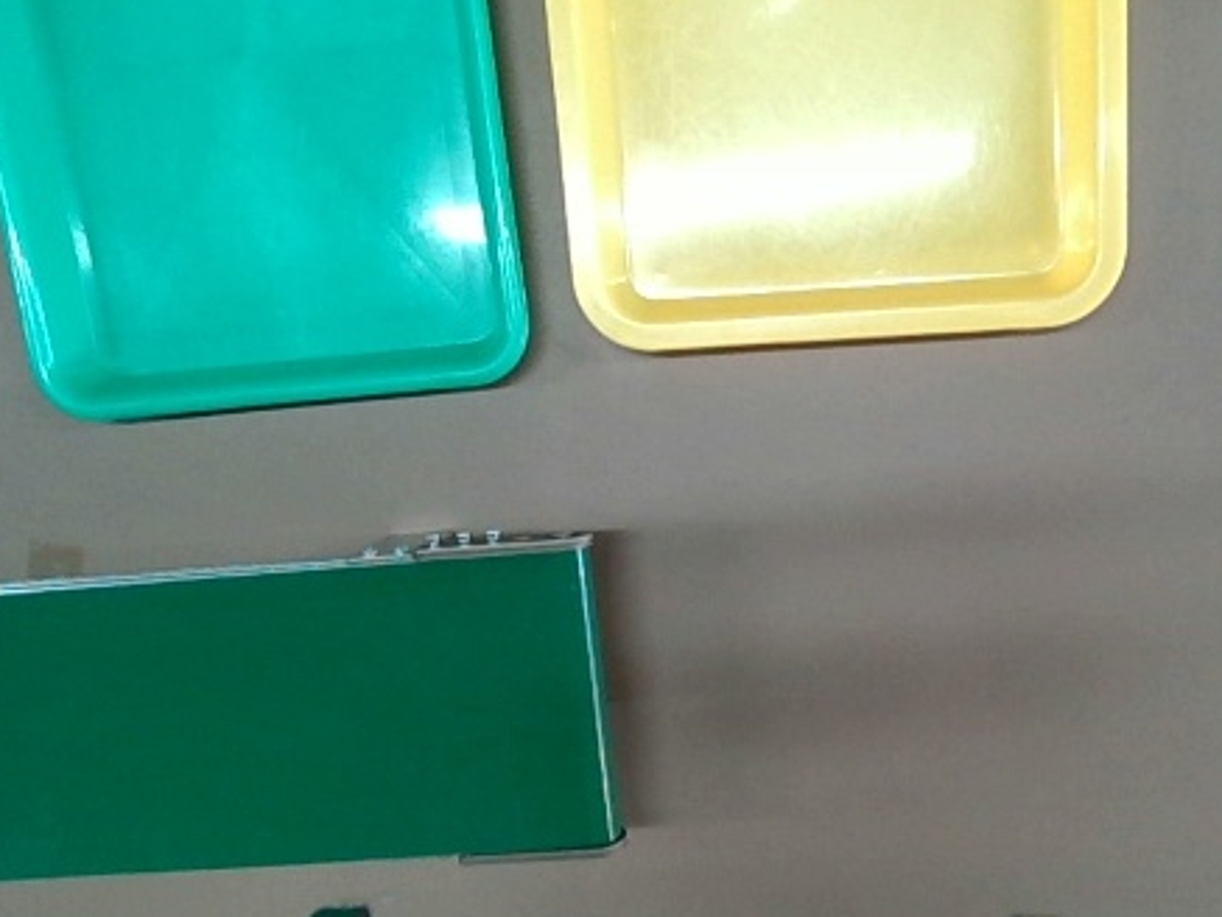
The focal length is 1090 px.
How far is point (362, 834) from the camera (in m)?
0.534
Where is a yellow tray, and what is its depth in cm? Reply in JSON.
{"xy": [843, 85], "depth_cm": 52.6}
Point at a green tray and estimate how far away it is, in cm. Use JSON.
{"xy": [236, 85], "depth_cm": 53.2}
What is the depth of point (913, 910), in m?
0.611
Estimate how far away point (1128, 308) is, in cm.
54.4
